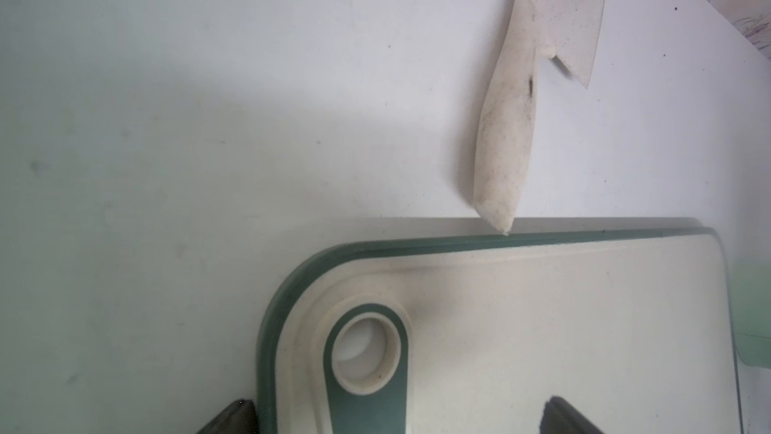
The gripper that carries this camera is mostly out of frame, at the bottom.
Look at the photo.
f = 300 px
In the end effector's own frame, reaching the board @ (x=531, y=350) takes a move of 63 mm to the right, 20 mm down and 44 mm forward.
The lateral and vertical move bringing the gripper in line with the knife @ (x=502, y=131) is 46 mm to the right and 69 mm up.
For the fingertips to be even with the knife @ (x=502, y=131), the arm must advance 80 mm.
